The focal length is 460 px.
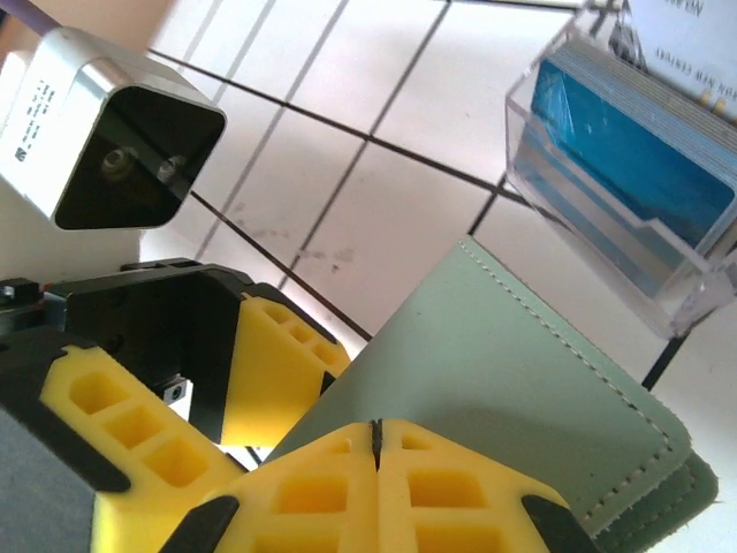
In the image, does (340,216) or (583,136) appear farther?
(340,216)

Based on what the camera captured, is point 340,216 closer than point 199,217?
Yes

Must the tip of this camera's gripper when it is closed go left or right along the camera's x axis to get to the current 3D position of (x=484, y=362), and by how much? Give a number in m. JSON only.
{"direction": "right", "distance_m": 0.024}

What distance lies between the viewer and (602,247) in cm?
18.0

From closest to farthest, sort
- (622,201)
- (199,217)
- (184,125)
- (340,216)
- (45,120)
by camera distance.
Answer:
(45,120) < (184,125) < (622,201) < (340,216) < (199,217)

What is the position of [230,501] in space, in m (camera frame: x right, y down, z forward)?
(-0.019, 0.030, 0.062)

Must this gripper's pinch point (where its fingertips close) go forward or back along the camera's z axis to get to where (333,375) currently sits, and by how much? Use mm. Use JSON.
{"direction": "forward", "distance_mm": 58}

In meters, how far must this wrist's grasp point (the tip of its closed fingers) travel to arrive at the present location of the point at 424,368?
0.026

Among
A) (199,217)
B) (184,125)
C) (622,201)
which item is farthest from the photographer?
(199,217)

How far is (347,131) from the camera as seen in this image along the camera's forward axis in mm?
301

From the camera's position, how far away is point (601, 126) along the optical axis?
157mm

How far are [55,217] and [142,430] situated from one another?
0.177 feet

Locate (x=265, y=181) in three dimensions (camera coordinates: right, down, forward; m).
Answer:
(-0.076, -0.074, 0.338)

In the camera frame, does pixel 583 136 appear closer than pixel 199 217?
Yes

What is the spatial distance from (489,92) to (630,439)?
20.8cm

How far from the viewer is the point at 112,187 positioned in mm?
115

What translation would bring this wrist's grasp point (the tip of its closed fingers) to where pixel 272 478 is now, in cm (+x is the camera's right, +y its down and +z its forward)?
(-1.6, -0.5, -2.5)

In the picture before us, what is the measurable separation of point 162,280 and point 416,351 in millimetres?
91

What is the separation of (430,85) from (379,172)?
0.195ft

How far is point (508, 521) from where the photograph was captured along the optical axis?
0.187 ft

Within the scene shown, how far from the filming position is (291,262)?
0.979 feet

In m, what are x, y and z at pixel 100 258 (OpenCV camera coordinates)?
(-0.088, -0.007, 0.148)

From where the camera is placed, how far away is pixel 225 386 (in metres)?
0.167

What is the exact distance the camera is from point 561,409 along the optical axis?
89mm

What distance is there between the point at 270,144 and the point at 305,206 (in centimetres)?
7.6

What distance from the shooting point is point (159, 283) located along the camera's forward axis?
0.496 ft

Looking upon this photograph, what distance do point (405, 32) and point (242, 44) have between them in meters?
0.191
